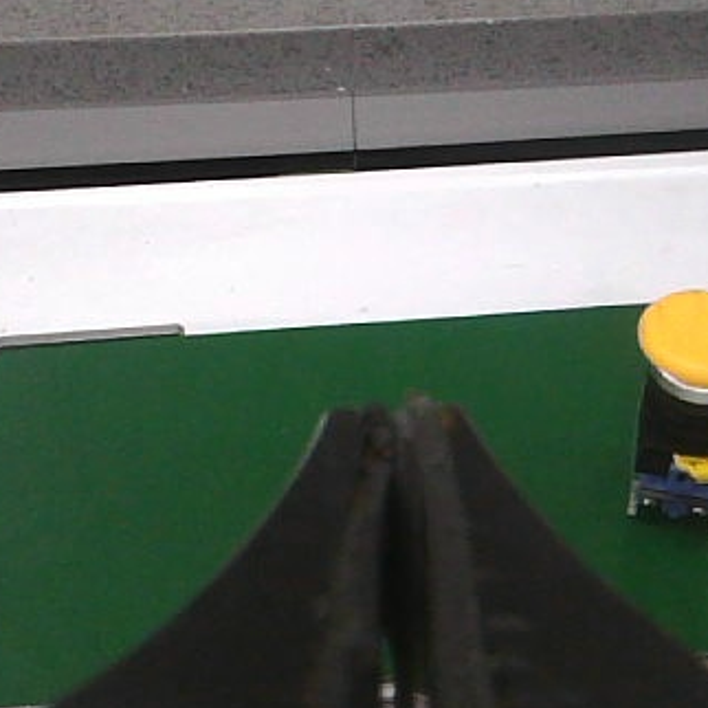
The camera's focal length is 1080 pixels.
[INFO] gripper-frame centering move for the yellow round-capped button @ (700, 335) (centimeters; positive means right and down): 9.6, 7.1
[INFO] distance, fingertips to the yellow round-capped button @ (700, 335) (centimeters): 23.1
